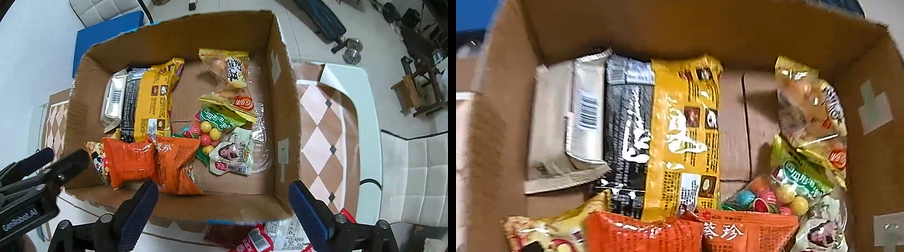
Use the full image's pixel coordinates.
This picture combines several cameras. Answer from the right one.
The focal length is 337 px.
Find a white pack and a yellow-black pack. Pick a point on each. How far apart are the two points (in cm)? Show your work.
White pack: at (569, 123), depth ≈ 24.6 cm
Yellow-black pack: at (685, 136), depth ≈ 26.3 cm
Offset across the image ≈ 8.8 cm
Depth offset = 26.3 − 24.6 = 1.7 cm
Distance = √(offset across the image² + depth offset²) = √(8.8² + 1.7²) = 9.0 cm
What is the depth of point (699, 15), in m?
0.25
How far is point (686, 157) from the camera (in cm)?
26.1
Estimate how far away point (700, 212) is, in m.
0.26
